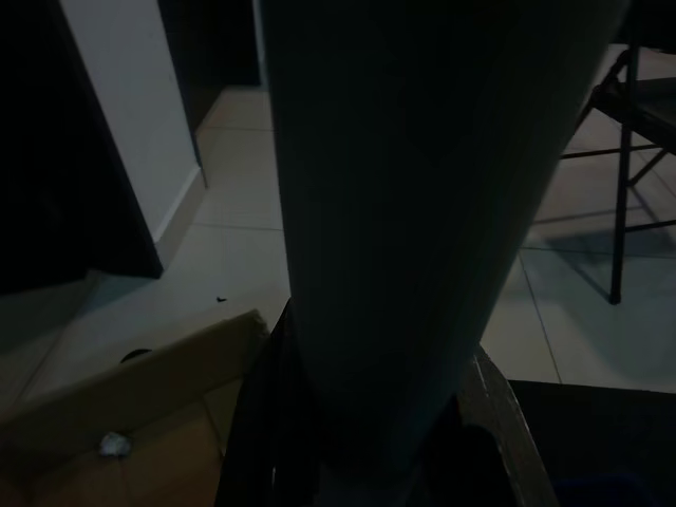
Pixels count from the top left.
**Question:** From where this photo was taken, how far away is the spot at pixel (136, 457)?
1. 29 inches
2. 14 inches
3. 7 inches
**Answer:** 1.

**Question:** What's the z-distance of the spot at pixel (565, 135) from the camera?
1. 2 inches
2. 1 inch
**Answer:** 1.

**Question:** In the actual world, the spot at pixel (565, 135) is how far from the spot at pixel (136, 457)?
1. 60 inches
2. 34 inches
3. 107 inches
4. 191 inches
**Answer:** 2.

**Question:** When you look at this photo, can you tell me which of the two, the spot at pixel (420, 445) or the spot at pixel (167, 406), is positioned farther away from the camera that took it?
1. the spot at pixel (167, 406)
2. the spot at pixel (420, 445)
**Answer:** 1.

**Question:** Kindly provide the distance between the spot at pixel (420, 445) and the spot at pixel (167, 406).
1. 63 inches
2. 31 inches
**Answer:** 2.

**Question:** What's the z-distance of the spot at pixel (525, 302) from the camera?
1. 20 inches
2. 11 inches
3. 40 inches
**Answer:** 3.

